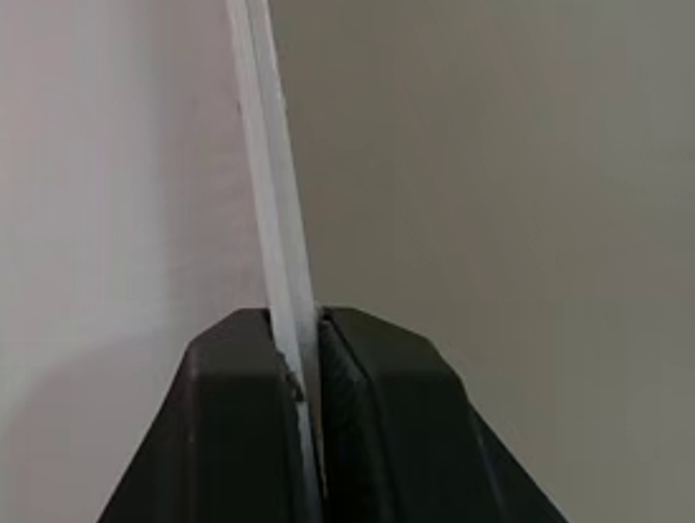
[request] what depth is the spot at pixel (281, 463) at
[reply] 0.067 meters
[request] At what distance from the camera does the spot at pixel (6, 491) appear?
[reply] 0.112 meters
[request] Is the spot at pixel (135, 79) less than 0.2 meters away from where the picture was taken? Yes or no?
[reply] Yes
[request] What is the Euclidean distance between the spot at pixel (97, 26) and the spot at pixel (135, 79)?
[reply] 0.010 meters
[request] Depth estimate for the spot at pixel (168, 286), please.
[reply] 0.122 meters
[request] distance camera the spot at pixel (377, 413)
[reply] 0.073 meters
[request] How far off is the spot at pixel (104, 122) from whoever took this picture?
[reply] 0.130 meters
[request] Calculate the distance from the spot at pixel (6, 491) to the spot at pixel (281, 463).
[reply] 0.059 meters
